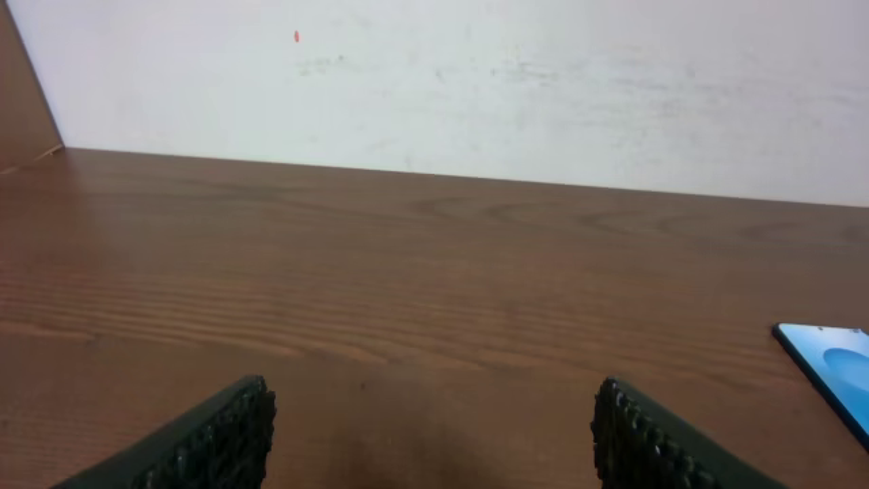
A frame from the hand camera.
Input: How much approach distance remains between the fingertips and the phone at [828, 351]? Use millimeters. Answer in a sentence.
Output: The approach depth from the fingertips to the phone at [828, 351] is about 203mm.
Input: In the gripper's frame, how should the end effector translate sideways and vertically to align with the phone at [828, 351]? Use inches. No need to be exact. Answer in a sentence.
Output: In the gripper's own frame, pointing the fingers straight at the phone at [828, 351] calls for a shift of 12in to the right and 6in down.
